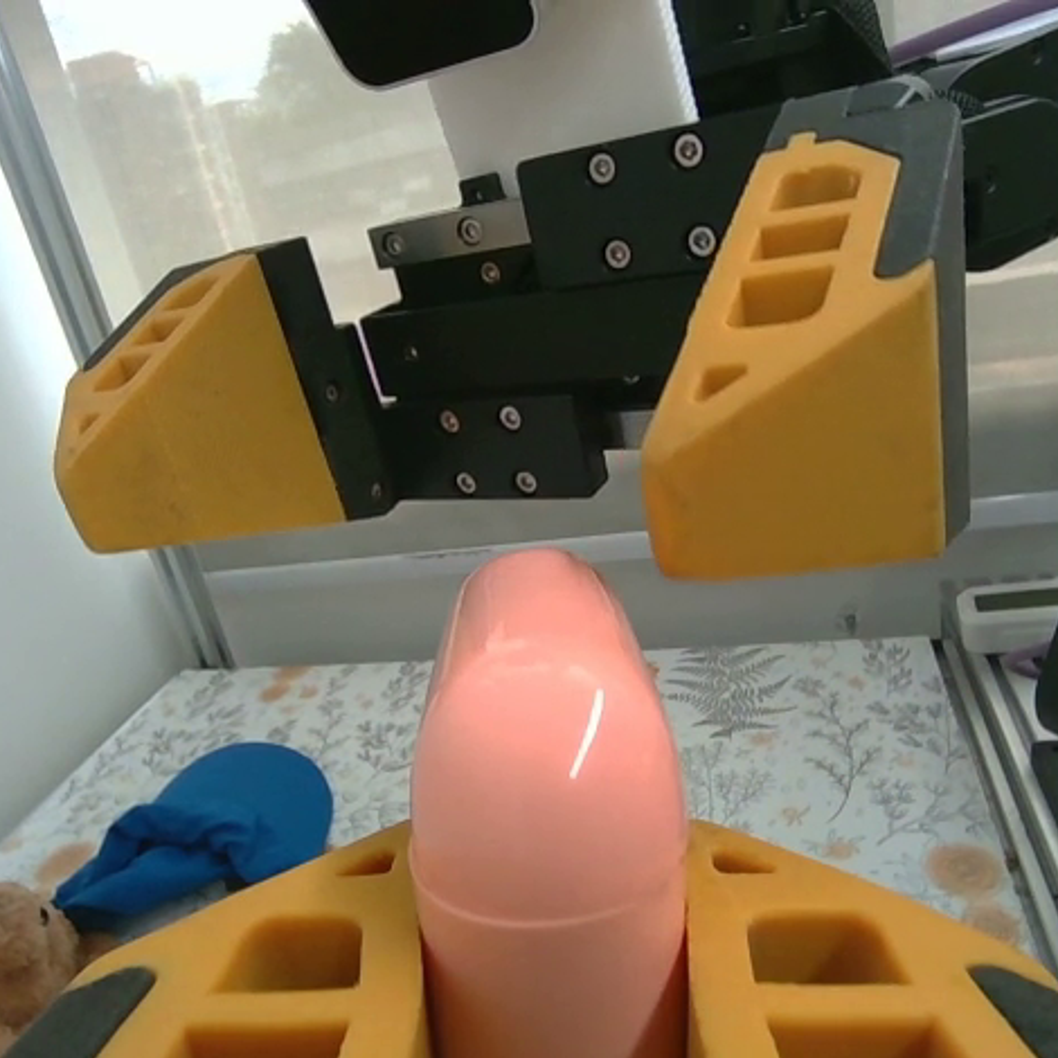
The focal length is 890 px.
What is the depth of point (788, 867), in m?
0.076
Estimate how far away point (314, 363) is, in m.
0.182
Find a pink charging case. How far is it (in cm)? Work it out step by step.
Pixel: (548, 804)
Edges: (413, 816), (685, 816)
Size in the image = 685 - 413 = 272 px
Real size ≈ 2.0 cm
Depth = focal length × real size / size in the image = 890 × 2.0 / 272 = 6.5 cm
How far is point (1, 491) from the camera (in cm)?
74.6
